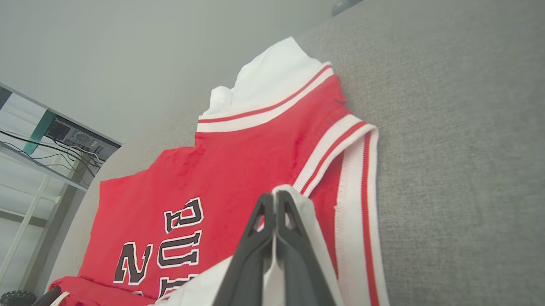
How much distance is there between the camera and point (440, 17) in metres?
0.170

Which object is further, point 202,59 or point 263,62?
point 202,59

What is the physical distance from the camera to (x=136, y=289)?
8.27 inches

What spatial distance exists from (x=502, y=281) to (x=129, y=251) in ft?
0.983

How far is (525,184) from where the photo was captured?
0.094 meters

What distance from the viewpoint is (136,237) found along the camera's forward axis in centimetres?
25.7

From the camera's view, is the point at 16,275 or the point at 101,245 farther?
the point at 16,275

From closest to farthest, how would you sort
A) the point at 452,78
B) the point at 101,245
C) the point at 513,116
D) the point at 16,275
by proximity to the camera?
1. the point at 513,116
2. the point at 452,78
3. the point at 101,245
4. the point at 16,275

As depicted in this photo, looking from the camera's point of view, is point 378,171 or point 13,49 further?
point 13,49

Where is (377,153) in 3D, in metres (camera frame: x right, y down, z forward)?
(0.060, 0.001, 0.140)

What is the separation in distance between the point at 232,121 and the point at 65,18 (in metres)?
0.641

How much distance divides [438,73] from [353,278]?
0.127 meters

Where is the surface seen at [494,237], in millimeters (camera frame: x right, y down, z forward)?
(88, 33, 91)

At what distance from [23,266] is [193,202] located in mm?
2686

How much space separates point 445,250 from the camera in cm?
9.8

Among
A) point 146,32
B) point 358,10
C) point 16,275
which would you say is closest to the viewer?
point 358,10

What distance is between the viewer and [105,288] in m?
0.239

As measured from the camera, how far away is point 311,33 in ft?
0.889

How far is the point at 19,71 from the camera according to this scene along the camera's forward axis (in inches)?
28.87

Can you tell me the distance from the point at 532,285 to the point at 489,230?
0.074 feet

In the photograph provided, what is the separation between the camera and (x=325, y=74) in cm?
18.8

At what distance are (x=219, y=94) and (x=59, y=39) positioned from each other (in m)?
0.650

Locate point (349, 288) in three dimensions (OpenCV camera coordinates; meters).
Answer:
(0.037, 0.065, 0.111)
